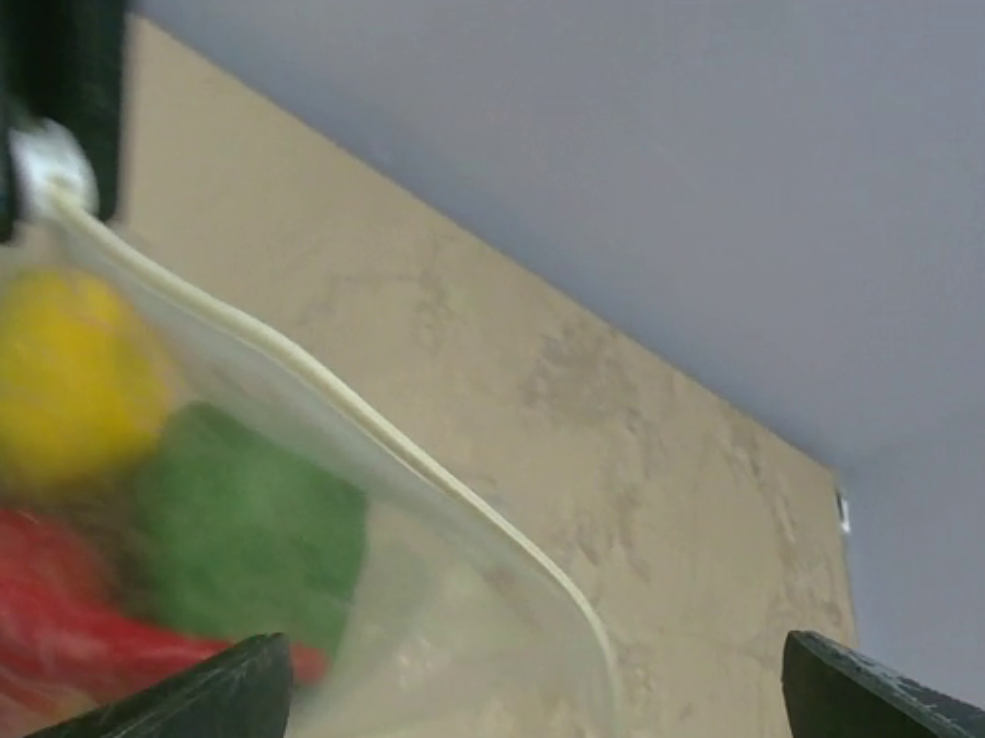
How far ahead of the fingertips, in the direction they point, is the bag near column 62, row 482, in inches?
~3.4 inches.
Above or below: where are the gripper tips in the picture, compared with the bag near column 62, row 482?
Below.
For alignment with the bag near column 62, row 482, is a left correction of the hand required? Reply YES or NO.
YES.
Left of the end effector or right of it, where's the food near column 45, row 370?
Left.
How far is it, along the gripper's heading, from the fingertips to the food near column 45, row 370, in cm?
~10.3 centimetres.
